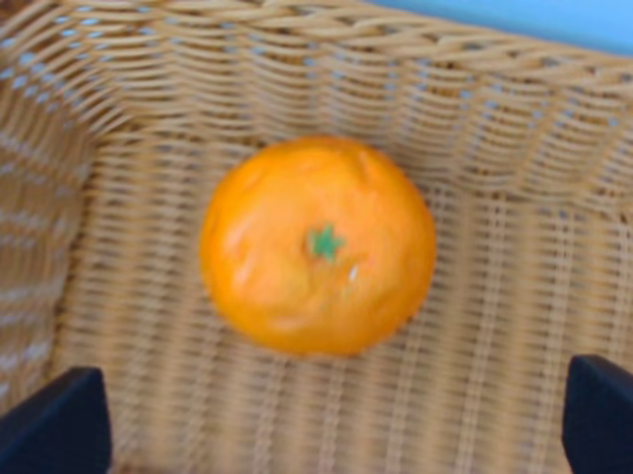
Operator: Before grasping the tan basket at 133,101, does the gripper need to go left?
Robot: Yes.
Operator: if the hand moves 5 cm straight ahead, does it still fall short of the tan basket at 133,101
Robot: Yes.
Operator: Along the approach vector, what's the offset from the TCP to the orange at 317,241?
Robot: 6.3 cm.
